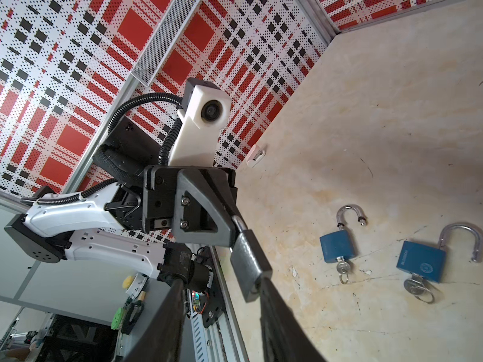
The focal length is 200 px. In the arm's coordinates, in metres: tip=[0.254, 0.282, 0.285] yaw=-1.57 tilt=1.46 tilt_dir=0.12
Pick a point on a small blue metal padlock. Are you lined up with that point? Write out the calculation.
Small blue metal padlock: pixel (336, 243)
Where the gripper would land, going straight down: below the image
Gap right in the image ~ 0.002 m
Gap up in the image ~ 0.153 m
Image right, in the arm's axes = (cos(yaw), sin(yaw)) = (cos(-1.57), sin(-1.57)) = (0.001, -1.000)
Image up, in the arm's axes = (-sin(yaw), cos(yaw)) = (1.000, 0.001)
Move = gap right * image right + gap up * image up = 0.002 * (0.001, -1.000) + 0.153 * (1.000, 0.001) = (0.153, -0.002) m
Goal = tip + move = (0.254, 0.282) + (0.153, -0.002) = (0.407, 0.280) m
Distance to move = sqrt(0.153**2 + (-0.002)**2) = 0.153 m
Lined up (within 0.02 m)? 0.153 >= 0.02, so no
